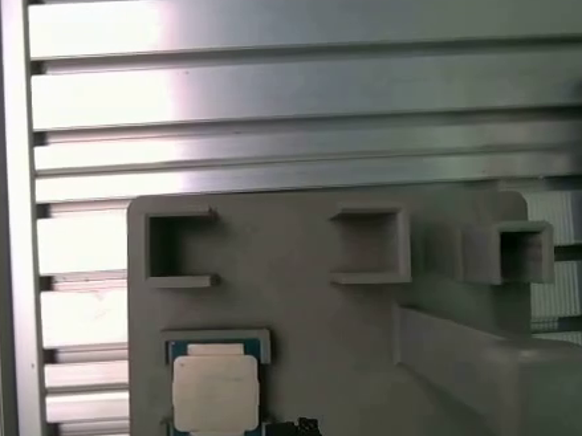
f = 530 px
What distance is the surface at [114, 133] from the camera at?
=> 28.8 cm
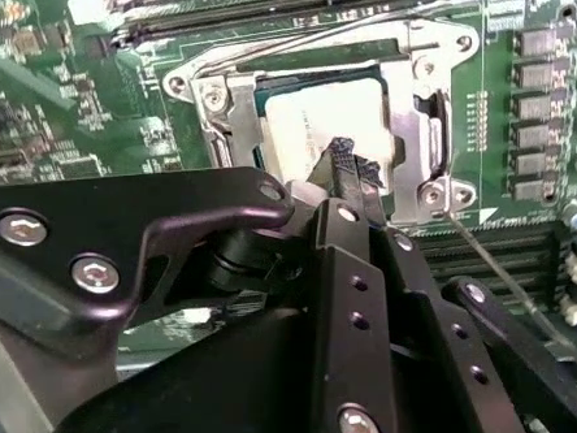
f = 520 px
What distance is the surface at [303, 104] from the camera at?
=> 16.6 cm
